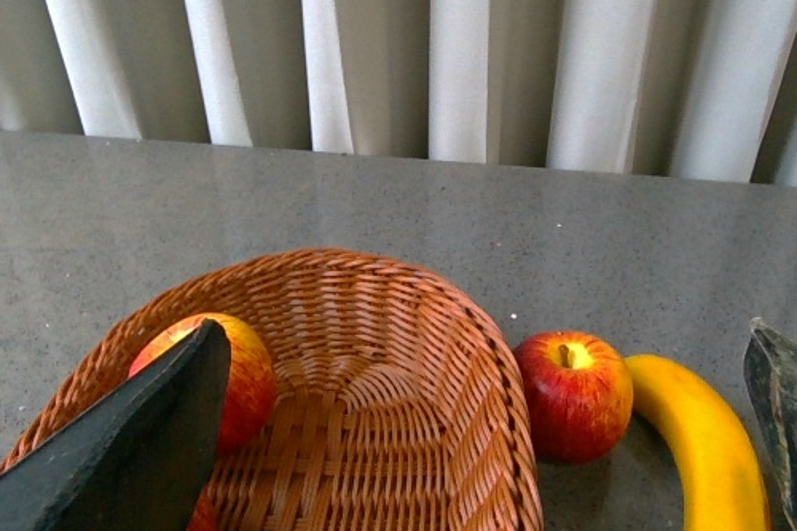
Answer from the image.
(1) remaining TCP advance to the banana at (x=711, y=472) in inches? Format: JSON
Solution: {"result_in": 5.3}
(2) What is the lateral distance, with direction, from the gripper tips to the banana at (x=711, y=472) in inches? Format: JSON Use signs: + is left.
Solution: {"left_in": -5.5}
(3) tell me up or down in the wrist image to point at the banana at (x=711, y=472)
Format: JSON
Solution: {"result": "down"}
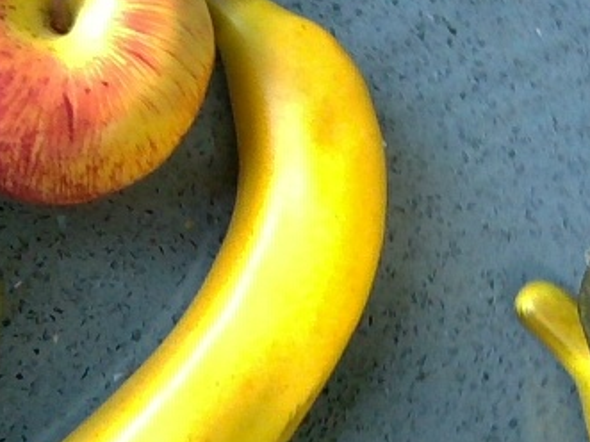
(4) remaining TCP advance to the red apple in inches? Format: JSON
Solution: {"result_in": 2.3}
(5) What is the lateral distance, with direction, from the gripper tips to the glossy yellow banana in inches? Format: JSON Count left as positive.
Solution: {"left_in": -0.5}
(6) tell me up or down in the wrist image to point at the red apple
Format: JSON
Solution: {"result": "up"}
